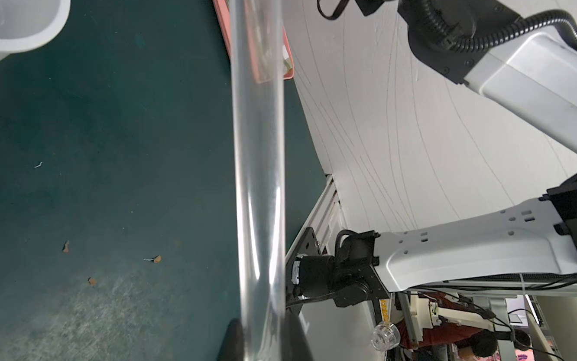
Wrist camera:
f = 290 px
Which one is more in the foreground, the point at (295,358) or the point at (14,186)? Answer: the point at (295,358)
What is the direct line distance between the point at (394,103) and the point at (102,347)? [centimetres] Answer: 62.1 cm
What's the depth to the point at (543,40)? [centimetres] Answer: 23.3 cm
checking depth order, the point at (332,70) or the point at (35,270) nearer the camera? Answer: the point at (35,270)
